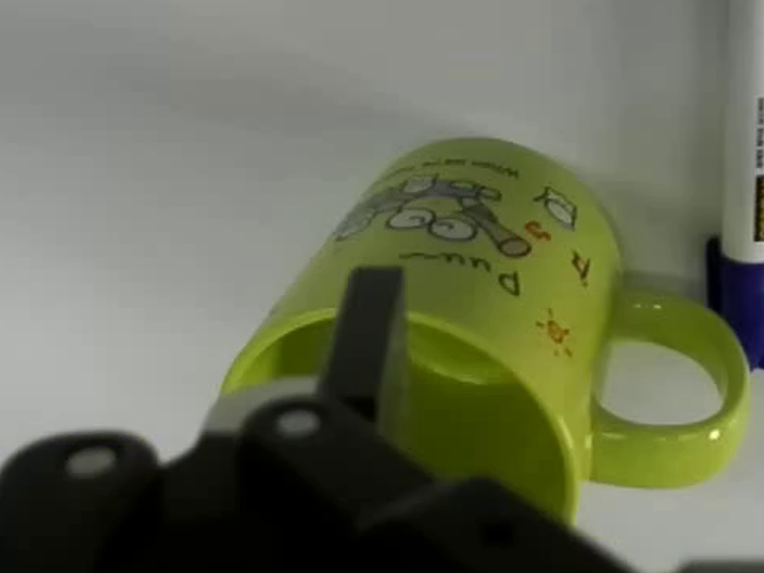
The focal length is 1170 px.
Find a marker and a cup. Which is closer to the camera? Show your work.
Marker: at (744, 253), depth ≈ 32.6 cm
Cup: at (475, 218), depth ≈ 28.8 cm
Depths: 28.8 < 32.6
Closer: cup
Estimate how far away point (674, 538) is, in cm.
38.7
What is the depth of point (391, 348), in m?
0.136
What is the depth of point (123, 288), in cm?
38.7
